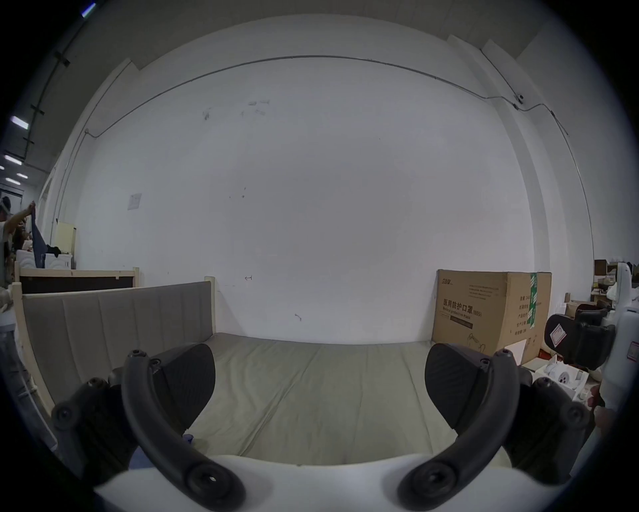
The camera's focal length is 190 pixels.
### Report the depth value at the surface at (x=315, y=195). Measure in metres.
About 1.180 m.

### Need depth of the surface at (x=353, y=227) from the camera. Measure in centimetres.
Its depth is about 116.6 cm.

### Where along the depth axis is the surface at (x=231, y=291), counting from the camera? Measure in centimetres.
116.1 cm.

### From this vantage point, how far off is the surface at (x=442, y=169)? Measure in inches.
I'd say 45.6 in.

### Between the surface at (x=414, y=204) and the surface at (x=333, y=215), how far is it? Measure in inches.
Estimated: 22.5 in.

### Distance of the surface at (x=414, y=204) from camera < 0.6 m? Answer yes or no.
no

